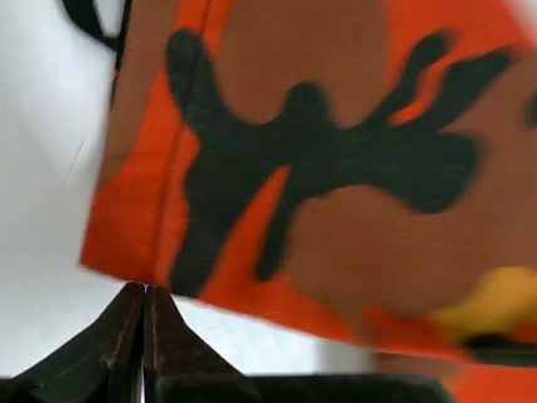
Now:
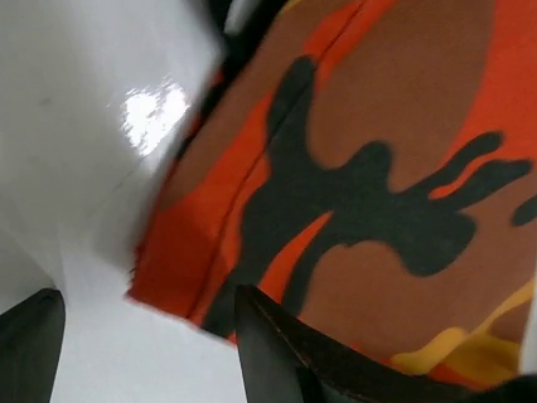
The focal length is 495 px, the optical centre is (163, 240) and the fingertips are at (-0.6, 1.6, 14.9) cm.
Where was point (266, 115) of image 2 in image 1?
[168, 90]
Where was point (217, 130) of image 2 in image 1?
[123, 114]
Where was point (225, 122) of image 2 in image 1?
[127, 106]
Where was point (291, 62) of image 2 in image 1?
[169, 38]
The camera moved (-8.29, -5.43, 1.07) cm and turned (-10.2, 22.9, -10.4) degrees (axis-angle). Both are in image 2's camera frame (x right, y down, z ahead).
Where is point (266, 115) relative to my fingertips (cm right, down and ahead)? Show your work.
Same point in image 1: (168, 90)
Lens distortion: small
Corrected for the turn = (168, 90) rotated by (10.2, -22.9, 10.4) degrees = (-6, -44)
Disparity in x = -6 − 266 = -272 px
Pixels from centre = -6 − 163 = -169 px
Depth = (focal length × move right − pixels from centre × move ahead) / disparity = (495 × (-8.29) − (-169) × 1.07) / (-272) = (-4103.55 − (-180.83)) / (-272) = -3922.72 / (-272) = 14.4 cm
Right of the camera = (x − centre x) × depth / focal length = (266 − 163) × 14.4 / 495 = 3.0 cm
Down from the camera = (y − centre y) × depth / focal length = (115 − 240) × 14.4 / 495 = -3.6 cm
Offset = (right, down, depth) − fingertips = (3.0, -3.6, 14.4) − (-0.6, 1.6, 14.9) = (3.6, -5.2, -0.5) cm
Between the fingers? no
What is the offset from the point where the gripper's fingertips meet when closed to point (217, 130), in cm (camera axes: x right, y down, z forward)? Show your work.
Same point in image 1: (123, 114)
Lens distortion: small
Corrected for the turn = (123, 114) rotated by (10.2, -22.9, 10.4) degrees = (-66, -34)
Disparity in x = -66 − 217 = -283 px
Pixels from centre = -66 − 163 = -229 px
Depth = (focal length × move right − pixels from centre × move ahead) / disparity = (495 × (-8.29) − (-229) × 1.07) / (-283) = (-4103.55 − (-245.03)) / (-283) = -3858.52 / (-283) = 13.6 cm
Right of the camera = (x − centre x) × depth / focal length = (217 − 163) × 13.6 / 495 = 1.5 cm
Down from the camera = (y − centre y) × depth / focal length = (130 − 240) × 13.6 / 495 = -3.0 cm
Offset = (right, down, depth) − fingertips = (1.5, -3.0, 13.6) − (-0.6, 1.6, 14.9) = (2.1, -4.6, -1.3) cm
Between the fingers? no
